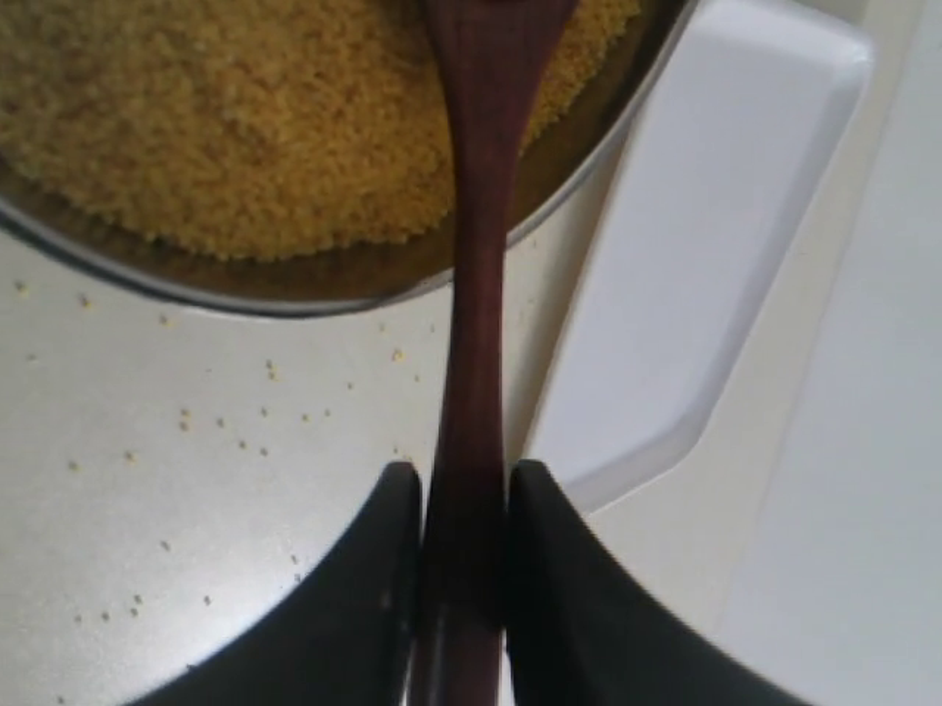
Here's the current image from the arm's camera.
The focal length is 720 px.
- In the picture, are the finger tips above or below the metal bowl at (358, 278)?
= below
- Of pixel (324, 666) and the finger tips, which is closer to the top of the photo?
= the finger tips
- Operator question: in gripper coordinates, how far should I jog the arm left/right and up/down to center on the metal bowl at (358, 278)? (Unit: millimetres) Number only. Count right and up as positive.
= -17, 38
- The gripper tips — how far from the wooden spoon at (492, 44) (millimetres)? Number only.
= 74
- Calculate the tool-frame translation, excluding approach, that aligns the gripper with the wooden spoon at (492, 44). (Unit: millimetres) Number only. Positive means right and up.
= 4, 73
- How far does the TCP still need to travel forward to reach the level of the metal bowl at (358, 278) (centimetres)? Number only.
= 1.1
